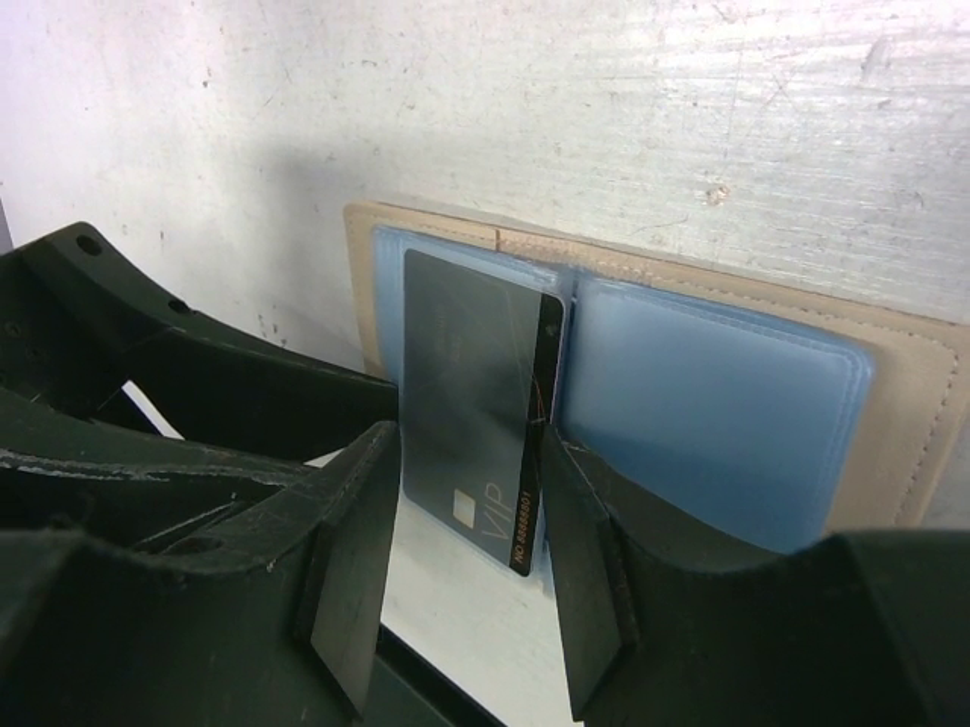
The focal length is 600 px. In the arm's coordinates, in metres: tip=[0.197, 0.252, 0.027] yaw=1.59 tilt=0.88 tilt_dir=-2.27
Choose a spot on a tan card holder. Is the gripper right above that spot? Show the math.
Tan card holder: pixel (914, 409)
Spot straight below the gripper: (512, 416)
Offset right in the picture ≈ 0.084 m
Offset up in the picture ≈ 0.024 m
Picture right, in the arm's axes = (cos(yaw), sin(yaw)) = (cos(1.59), sin(1.59)) = (-0.019, 1.000)
Picture up, in the arm's axes = (-sin(yaw), cos(yaw)) = (-1.000, -0.019)
Move = offset right × picture right + offset up × picture up = 0.084 × (-0.019, 1.000) + 0.024 × (-1.000, -0.019) = (-0.026, 0.084) m
New position = tip + move = (0.197, 0.252) + (-0.026, 0.084) = (0.171, 0.336) m
Distance to move = √((-0.026)² + 0.084²) = 0.088 m
Lined up (within 0.02 m)? 0.088 ≥ 0.02, so no
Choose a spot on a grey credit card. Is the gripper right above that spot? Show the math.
Grey credit card: pixel (482, 333)
Spot straight below the gripper: (512, 416)
Offset right in the picture ≈ -0.012 m
Offset up in the picture ≈ 0.020 m
Picture right, in the arm's axes = (cos(yaw), sin(yaw)) = (cos(1.59), sin(1.59)) = (-0.019, 1.000)
Picture up, in the arm's axes = (-sin(yaw), cos(yaw)) = (-1.000, -0.019)
Move = offset right × picture right + offset up × picture up = -0.012 × (-0.019, 1.000) + 0.020 × (-1.000, -0.019) = (-0.020, -0.012) m
New position = tip + move = (0.197, 0.252) + (-0.020, -0.012) = (0.177, 0.240) m
Distance to move = √((-0.020)² + (-0.012)²) = 0.023 m
Lined up (within 0.02 m)? 0.023 ≥ 0.02, so no
